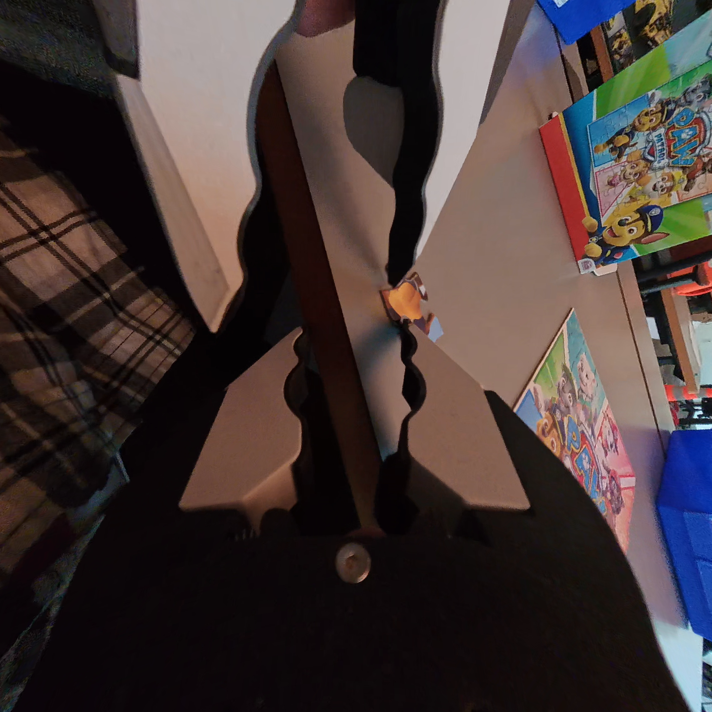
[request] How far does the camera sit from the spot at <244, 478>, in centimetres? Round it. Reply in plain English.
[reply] I'd say 7 cm.
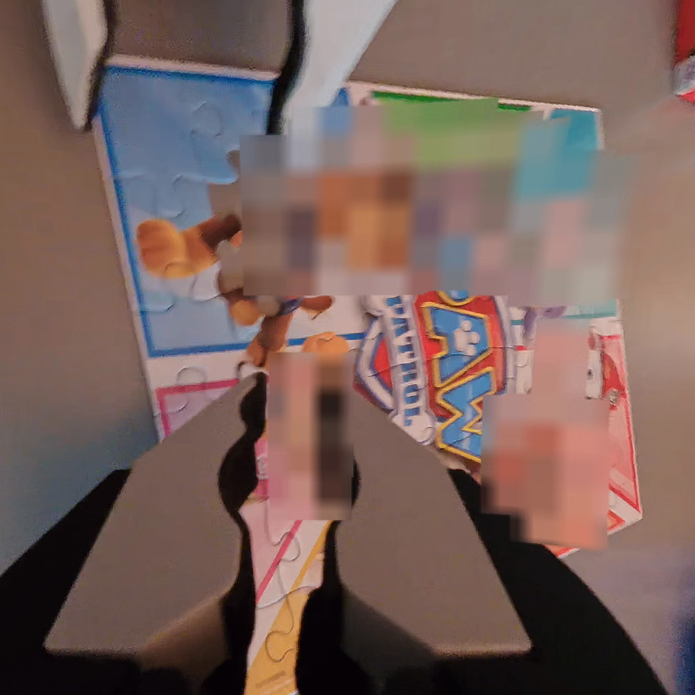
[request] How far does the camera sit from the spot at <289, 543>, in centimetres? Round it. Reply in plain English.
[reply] I'd say 17 cm.
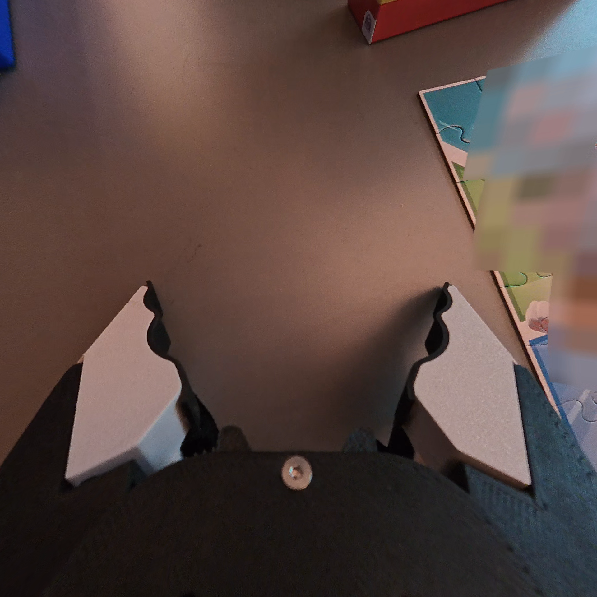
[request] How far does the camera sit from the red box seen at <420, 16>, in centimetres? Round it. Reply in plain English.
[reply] I'd say 16 cm.
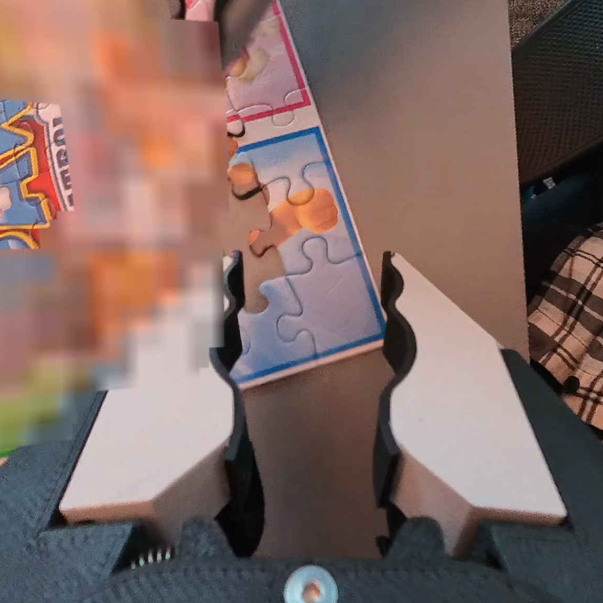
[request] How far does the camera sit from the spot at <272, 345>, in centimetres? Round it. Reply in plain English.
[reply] I'd say 17 cm.
